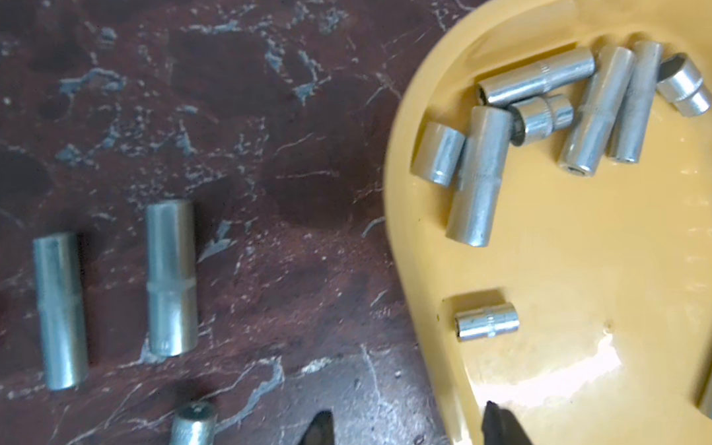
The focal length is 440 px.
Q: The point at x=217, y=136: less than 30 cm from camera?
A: yes
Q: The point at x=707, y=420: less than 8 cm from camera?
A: no
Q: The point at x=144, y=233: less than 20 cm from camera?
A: yes
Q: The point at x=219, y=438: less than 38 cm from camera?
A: yes
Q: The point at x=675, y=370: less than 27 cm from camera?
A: yes
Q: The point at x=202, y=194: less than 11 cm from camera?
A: no
